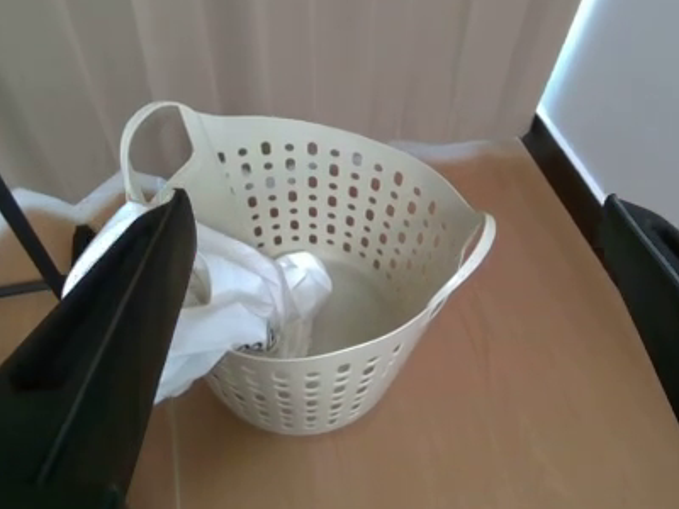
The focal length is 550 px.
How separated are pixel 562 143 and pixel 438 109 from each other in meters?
0.283

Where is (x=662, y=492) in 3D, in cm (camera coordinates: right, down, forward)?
(49.2, 36.3, 82.8)

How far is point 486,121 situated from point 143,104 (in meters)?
0.723

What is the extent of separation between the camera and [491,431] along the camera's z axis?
2.865ft

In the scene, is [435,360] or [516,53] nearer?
[435,360]

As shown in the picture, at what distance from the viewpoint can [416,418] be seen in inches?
34.65

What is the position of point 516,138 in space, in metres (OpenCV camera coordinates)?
(0.420, -0.275, 1.294)

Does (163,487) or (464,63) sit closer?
(163,487)

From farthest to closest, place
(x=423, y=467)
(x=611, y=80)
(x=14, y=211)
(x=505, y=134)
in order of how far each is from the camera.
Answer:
(x=505, y=134) > (x=611, y=80) > (x=423, y=467) > (x=14, y=211)

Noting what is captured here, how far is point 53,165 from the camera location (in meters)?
1.001

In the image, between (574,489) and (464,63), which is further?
(464,63)

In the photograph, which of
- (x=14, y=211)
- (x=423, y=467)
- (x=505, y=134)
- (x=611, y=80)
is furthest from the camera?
(x=505, y=134)

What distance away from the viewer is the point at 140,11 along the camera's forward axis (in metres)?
0.836

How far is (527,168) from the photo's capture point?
4.148ft

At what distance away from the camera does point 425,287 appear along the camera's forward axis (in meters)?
0.817

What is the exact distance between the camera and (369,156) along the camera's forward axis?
815 mm

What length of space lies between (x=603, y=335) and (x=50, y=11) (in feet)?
3.498

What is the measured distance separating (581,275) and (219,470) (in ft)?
2.479

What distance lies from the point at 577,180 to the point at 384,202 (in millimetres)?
531

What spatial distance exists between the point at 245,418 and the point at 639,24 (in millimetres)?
917

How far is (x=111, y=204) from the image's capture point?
1.129m

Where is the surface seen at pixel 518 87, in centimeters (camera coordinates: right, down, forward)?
(38.4, -35.8, 116.8)

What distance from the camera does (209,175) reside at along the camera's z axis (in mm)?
814
